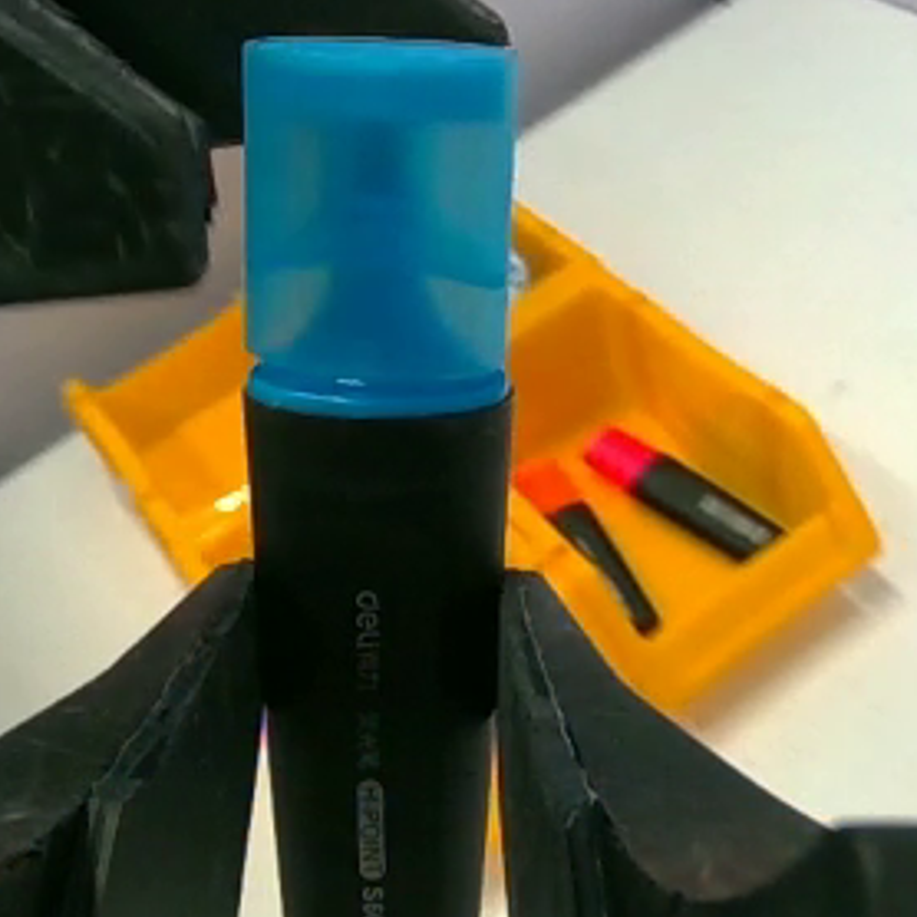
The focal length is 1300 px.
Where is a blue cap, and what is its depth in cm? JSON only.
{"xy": [380, 140], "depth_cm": 11.7}
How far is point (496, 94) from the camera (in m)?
0.12
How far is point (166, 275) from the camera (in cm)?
9.7
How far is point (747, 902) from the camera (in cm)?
3.3
